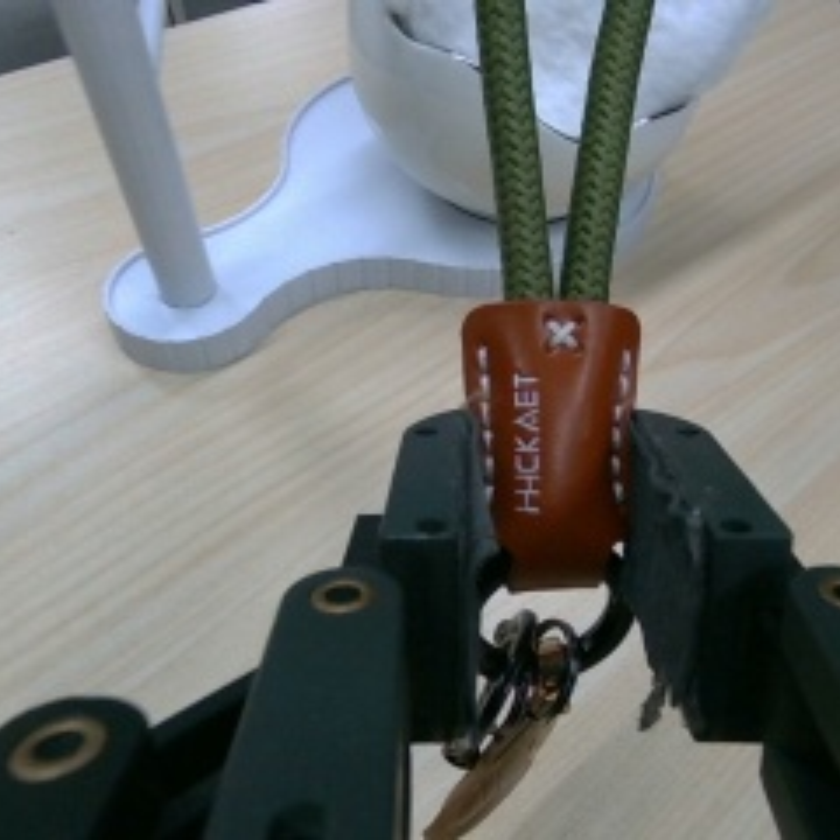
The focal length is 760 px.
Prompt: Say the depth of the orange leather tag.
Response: 0.087m

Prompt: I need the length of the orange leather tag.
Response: 0.034m

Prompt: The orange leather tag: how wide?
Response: 0.018m

